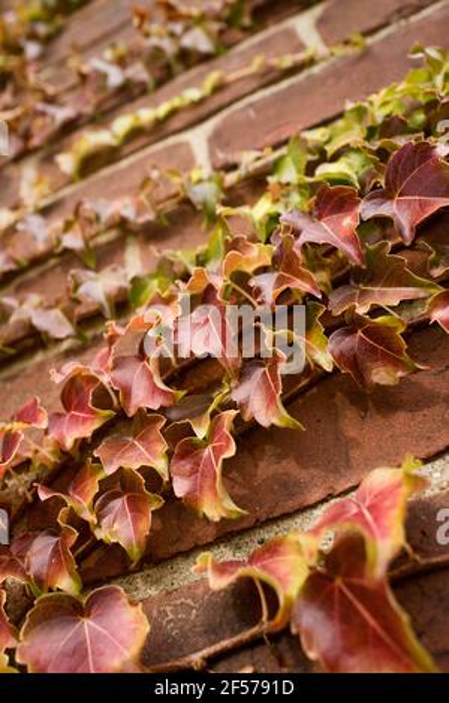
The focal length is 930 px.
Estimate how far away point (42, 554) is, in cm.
43.0
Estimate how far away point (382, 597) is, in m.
0.34
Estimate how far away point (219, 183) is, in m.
0.54
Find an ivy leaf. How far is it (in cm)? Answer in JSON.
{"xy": [355, 618], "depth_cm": 34.4}
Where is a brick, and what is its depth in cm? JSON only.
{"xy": [183, 83], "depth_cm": 65.3}
